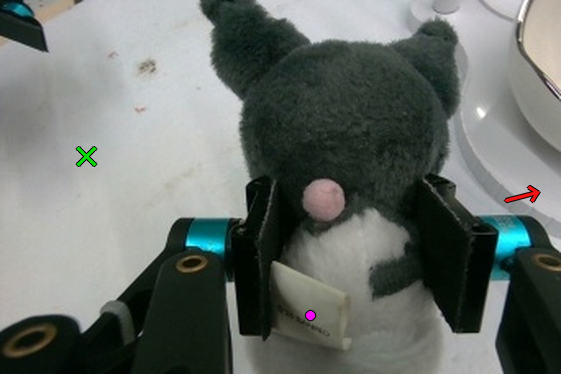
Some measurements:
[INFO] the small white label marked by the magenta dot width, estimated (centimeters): 1.8
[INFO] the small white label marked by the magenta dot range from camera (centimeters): 7.6
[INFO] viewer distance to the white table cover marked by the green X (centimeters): 28.9
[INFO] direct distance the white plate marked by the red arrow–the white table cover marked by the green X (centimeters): 32.3
